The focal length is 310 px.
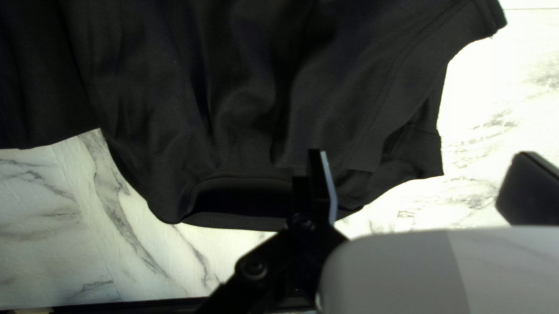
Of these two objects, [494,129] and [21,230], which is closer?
[494,129]

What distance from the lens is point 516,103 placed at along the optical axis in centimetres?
26.4

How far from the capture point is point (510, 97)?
0.261 m

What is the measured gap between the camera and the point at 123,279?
0.350 metres

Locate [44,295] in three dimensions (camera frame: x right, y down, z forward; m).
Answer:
(-0.266, 0.147, 0.353)

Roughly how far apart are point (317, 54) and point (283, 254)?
14.9 centimetres

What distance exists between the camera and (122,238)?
0.316 meters

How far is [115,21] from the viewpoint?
0.178 meters

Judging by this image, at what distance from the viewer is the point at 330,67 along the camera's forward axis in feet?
0.689

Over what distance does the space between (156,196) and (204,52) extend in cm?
10.6

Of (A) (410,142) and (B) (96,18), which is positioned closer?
(B) (96,18)

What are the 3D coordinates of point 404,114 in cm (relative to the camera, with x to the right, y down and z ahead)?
(9.1, -3.8, 23.3)

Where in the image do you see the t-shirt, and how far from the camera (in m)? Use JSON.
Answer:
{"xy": [233, 98], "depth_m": 0.220}

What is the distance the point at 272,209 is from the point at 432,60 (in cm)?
17.2

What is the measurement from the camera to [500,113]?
26.8 centimetres

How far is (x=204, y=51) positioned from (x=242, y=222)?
0.477 feet

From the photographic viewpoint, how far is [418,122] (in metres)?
0.249

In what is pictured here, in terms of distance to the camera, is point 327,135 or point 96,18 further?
point 327,135
